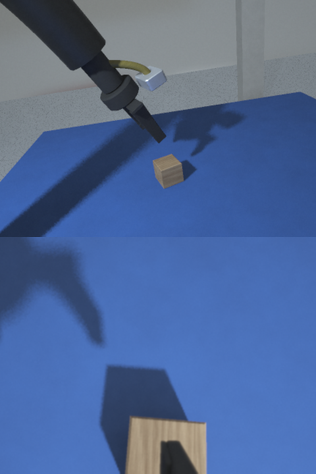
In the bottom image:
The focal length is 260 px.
Estimate how far the block sits to the left or right of the gripper tips.
a) left by 4.3 centimeters
b) right by 4.3 centimeters
-> b)
In the approach direction, what's the distance between the fingertips and the block?
a) 11.0 centimeters
b) 5.2 centimeters
-> b)
